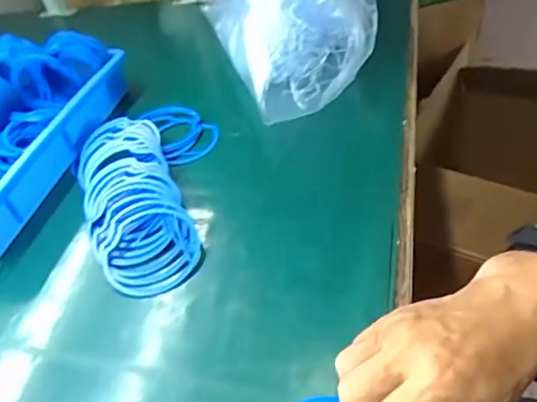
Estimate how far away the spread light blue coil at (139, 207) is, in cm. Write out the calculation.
Edge pixels: (100, 126), (165, 293)
Real span ≈ 19.4 cm
Span in pixels = √((165 − 100)² + (293 − 126)²) = 179 px
Focal length ≈ 470 px
Depth = focal length × real span ÷ span in pixels = 470 × 19.4 ÷ 179 = 50.9 cm
